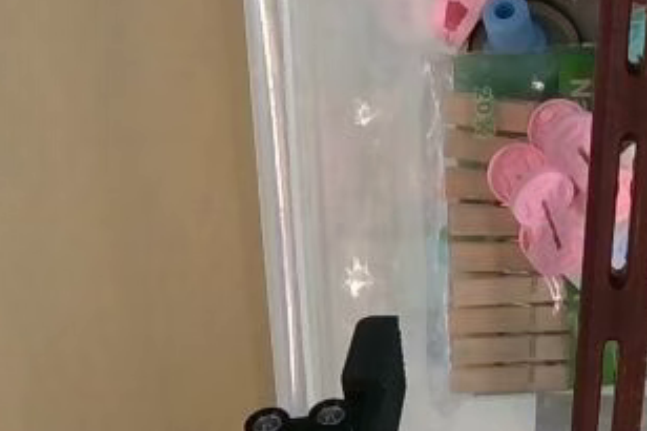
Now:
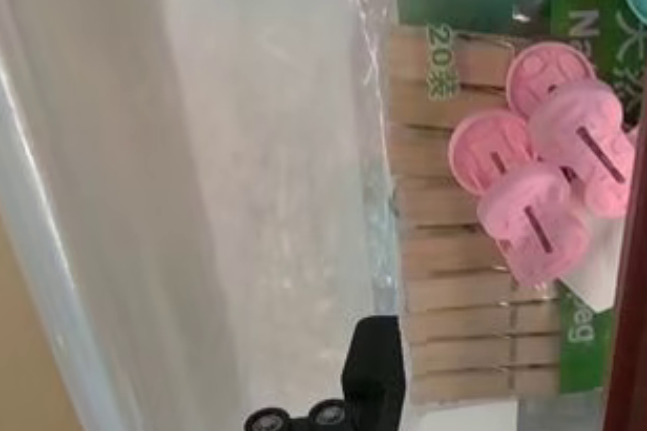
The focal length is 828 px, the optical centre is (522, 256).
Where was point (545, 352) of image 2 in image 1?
[557, 349]
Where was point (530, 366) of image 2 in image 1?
[546, 363]
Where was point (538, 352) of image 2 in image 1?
[553, 349]
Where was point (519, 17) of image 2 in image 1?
[537, 84]
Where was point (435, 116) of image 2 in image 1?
[478, 152]
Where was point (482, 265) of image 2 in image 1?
[509, 271]
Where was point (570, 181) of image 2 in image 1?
[574, 189]
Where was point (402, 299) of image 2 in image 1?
[448, 300]
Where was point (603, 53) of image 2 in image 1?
[595, 107]
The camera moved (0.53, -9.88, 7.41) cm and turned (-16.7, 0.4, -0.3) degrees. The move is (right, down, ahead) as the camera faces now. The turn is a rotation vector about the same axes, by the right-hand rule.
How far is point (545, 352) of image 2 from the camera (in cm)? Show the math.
In image 1: (557, 349)
Lens distortion: small
With the camera's turn undone = (557, 349) rotated by (16.7, -0.4, 0.3) degrees = (552, 106)
Disparity in y = 106 - 352 = -246 px
Pixels from centre = 106 - 256 = -150 px
Depth = (focal length · move down - pixels from centre · move ahead) / disparity = (828 · (-9.88) - (-150) · 7.41) / (-246) = (-8180.64 - (-1111.5)) / (-246) = -7069.14 / (-246) = 28.7 cm
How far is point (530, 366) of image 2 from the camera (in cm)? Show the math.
In image 1: (546, 363)
Lens distortion: small
With the camera's turn undone = (546, 363) rotated by (16.7, -0.4, 0.3) degrees = (540, 120)
Disparity in y = 120 - 366 = -246 px
Pixels from centre = 120 - 256 = -136 px
Depth = (focal length · move down - pixels from centre · move ahead) / disparity = (828 · (-9.88) - (-136) · 7.41) / (-246) = (-8180.64 - (-1007.76)) / (-246) = -7172.88 / (-246) = 29.2 cm
